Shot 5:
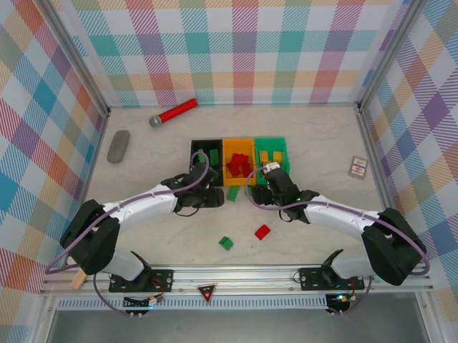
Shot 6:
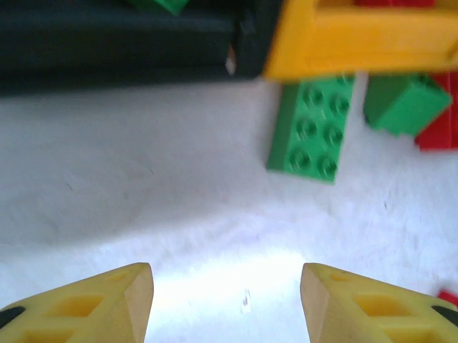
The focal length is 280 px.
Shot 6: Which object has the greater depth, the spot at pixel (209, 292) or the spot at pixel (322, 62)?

The spot at pixel (209, 292)

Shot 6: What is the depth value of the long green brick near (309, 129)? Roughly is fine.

140 millimetres

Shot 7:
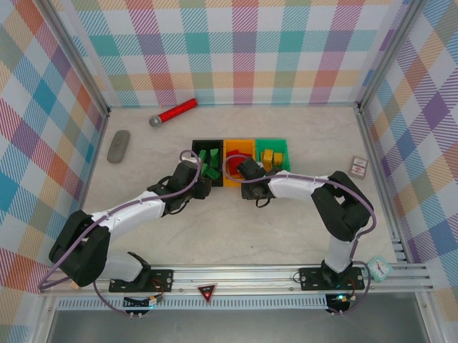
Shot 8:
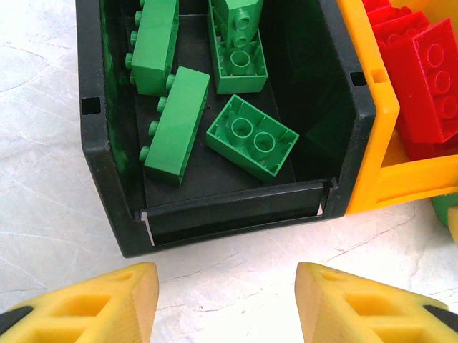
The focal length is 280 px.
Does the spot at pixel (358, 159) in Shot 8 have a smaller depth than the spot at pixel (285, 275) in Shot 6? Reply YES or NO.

YES

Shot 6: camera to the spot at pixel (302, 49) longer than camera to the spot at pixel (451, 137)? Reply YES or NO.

NO

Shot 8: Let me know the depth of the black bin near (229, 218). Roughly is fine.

142 millimetres

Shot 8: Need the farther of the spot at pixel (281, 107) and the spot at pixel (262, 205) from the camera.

The spot at pixel (281, 107)

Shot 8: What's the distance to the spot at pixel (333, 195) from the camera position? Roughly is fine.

145 millimetres

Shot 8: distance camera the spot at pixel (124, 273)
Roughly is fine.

80 millimetres

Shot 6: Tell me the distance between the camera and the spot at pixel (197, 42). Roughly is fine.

100 millimetres

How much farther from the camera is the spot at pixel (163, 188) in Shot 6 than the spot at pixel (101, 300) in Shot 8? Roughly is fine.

71 millimetres

